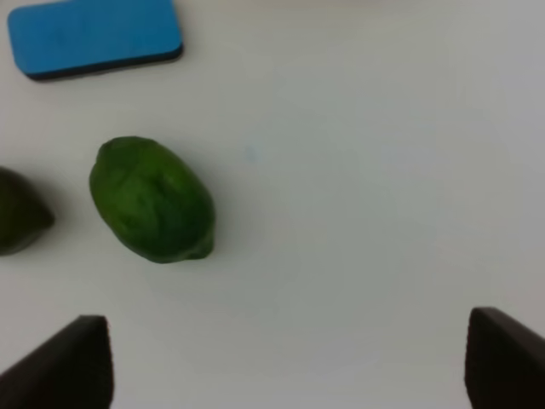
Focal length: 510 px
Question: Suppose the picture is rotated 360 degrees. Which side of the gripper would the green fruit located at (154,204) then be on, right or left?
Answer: Left.

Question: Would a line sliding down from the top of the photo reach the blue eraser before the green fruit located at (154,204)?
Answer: Yes.

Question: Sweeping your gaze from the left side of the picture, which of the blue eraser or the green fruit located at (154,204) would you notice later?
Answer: The green fruit.

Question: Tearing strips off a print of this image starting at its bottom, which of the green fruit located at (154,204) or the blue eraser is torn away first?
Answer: The green fruit.

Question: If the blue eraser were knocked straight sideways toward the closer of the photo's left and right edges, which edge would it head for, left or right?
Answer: Left.

